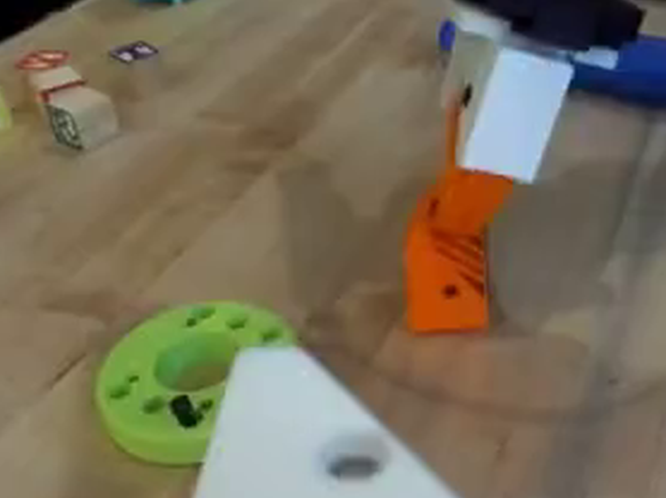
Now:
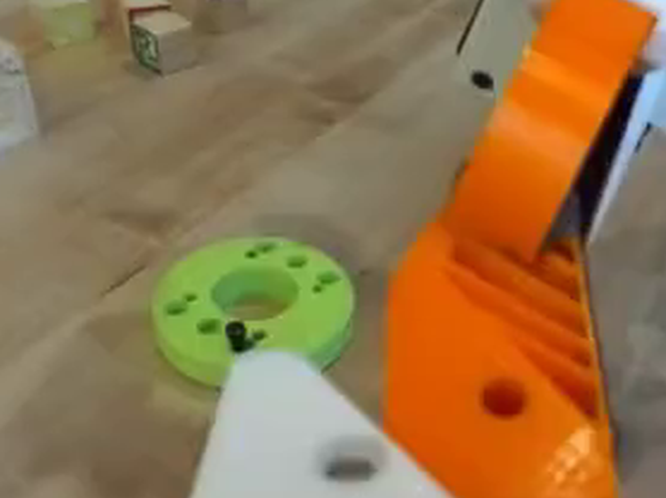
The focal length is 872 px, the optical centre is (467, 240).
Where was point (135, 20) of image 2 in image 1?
[50, 100]
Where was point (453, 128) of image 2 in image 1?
[383, 157]
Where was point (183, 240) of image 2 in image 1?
[122, 318]
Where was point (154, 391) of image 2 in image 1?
[106, 480]
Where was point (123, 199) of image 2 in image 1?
[57, 286]
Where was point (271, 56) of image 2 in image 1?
[193, 114]
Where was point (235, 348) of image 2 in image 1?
[183, 423]
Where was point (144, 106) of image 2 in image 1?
[70, 186]
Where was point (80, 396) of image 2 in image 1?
[33, 497]
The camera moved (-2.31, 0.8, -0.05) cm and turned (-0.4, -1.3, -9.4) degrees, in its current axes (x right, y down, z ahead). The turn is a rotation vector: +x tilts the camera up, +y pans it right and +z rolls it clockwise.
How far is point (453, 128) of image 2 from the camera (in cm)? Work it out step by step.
Same point in image 1: (383, 157)
Lens distortion: small
Without the rotation = (383, 157) rotated by (0.4, 1.3, 9.4) degrees = (418, 140)
Parallax in x = 418 - 453 = -35 px
Pixels from centre = 418 - 467 = -49 px
Depth = (focal length × move right - pixels from centre × move ahead) / parallax = (872 × (-2.31) - (-49) × (-0.05)) / (-35) = (-2014.32 - 2.45) / (-35) = -2016.77 / (-35) = 57.6 cm
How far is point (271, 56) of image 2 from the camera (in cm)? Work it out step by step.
Same point in image 1: (193, 114)
Lens distortion: small
Without the rotation = (193, 114) rotated by (0.4, 1.3, 9.4) degrees = (239, 67)
Parallax in x = 239 - 271 = -32 px
Pixels from centre = 239 - 467 = -228 px
Depth = (focal length × move right - pixels from centre × move ahead) / parallax = (872 × (-2.31) - (-228) × (-0.05)) / (-32) = (-2014.32 - 11.4) / (-32) = -2025.72 / (-32) = 63.3 cm
